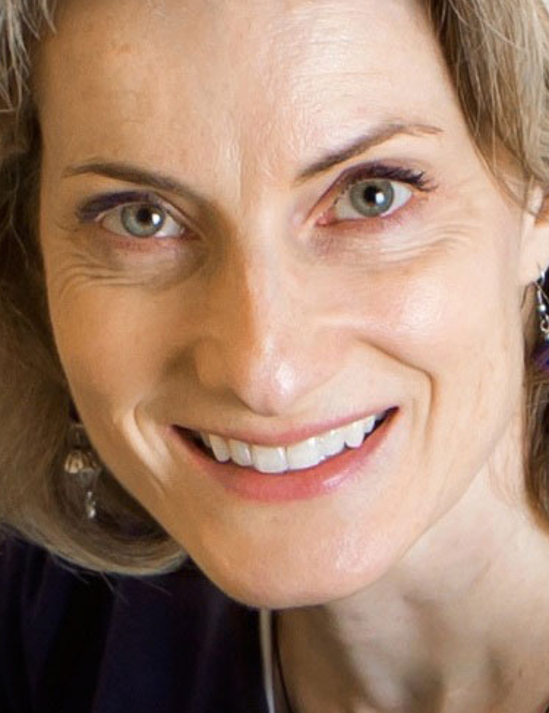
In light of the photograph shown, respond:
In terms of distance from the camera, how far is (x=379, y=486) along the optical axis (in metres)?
1.14

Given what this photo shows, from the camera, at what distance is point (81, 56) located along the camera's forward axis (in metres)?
1.13

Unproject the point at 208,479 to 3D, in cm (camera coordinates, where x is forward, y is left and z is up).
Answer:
(117, 4, -7)

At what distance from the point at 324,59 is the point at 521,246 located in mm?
193

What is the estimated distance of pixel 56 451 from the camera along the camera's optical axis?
4.81 ft

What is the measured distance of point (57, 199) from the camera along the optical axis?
1.19m

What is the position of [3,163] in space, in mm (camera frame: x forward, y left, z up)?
(1274, 164, 117)

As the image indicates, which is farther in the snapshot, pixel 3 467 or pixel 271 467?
pixel 3 467

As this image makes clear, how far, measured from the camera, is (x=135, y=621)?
4.71 ft

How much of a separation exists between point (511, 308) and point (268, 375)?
6.9 inches

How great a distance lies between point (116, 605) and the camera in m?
1.45

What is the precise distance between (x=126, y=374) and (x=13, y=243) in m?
0.23

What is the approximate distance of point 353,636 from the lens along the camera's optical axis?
1.30m

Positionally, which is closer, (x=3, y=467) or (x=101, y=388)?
(x=101, y=388)

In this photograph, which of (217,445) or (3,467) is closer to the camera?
(217,445)

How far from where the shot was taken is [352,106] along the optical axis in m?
1.07

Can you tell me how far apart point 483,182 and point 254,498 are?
0.70 ft

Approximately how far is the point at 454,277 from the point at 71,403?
0.40 meters

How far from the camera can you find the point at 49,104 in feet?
3.86

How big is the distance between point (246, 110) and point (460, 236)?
0.48 ft

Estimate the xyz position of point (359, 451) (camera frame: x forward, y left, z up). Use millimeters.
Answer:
(1137, -46, -52)
